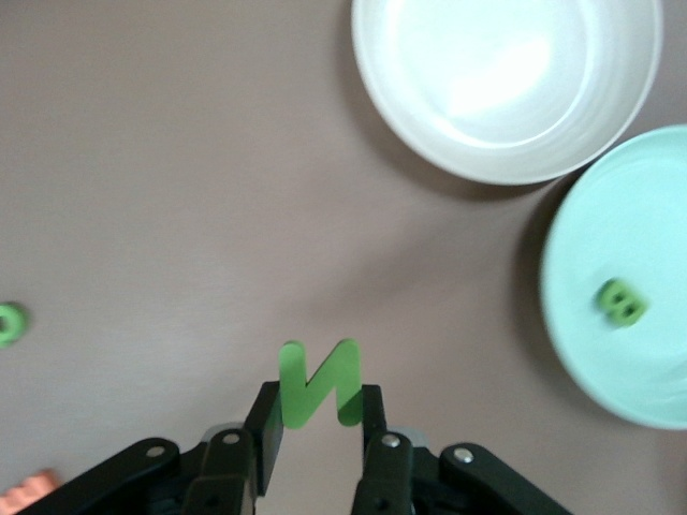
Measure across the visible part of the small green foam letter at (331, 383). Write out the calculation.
True span ≈ 2.9 cm
Edges: (280, 385), (361, 382)
Apparent span = sqrt((361 - 280)^2 + (385 - 382)^2) = 81 px
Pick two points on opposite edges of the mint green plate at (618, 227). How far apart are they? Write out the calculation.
True span ≈ 17.2 cm
Edges: (614, 149), (614, 412)
Apparent span = 412 - 149 = 263 px
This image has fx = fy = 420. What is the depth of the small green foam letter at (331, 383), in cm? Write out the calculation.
Depth = focal length * true span / apparent span = 420 * 2.9 / 81 = 15.0 cm
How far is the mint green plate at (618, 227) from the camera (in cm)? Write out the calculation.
Depth = focal length * true span / apparent span = 420 * 17.2 / 263 = 27.5 cm
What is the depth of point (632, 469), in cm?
30.1
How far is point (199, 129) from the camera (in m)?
0.272
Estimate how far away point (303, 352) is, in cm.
15.4
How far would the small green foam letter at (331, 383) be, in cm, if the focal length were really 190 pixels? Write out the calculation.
Depth = focal length * true span / apparent span = 190 * 2.9 / 81 = 6.8 cm
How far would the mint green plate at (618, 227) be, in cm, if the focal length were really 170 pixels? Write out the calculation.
Depth = focal length * true span / apparent span = 170 * 17.2 / 263 = 11.1 cm
